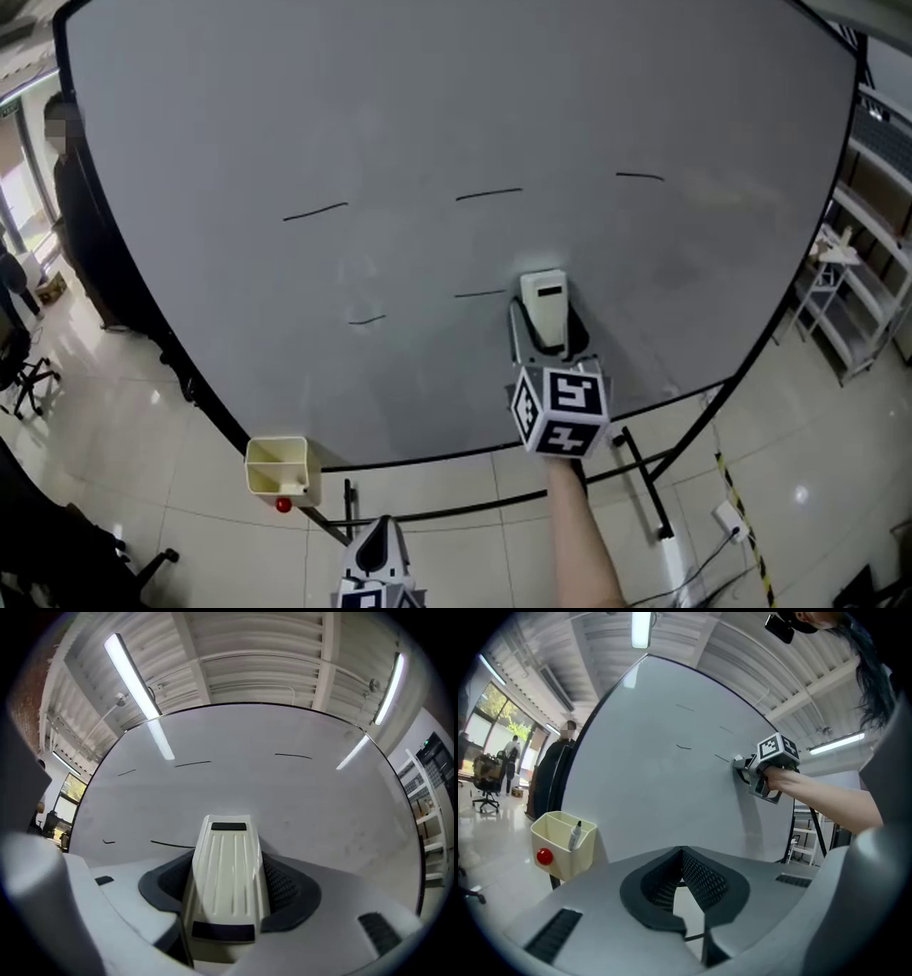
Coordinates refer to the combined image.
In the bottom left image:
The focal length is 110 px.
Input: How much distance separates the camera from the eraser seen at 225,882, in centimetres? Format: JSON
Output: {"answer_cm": 6.2}
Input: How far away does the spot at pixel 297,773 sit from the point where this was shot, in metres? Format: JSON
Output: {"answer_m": 0.155}
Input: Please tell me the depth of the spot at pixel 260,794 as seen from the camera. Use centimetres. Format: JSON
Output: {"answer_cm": 14.2}
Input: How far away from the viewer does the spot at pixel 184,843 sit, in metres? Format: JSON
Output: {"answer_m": 0.119}
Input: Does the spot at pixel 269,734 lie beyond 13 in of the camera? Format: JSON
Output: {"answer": false}
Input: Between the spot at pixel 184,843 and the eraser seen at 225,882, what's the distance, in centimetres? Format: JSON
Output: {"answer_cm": 7.7}
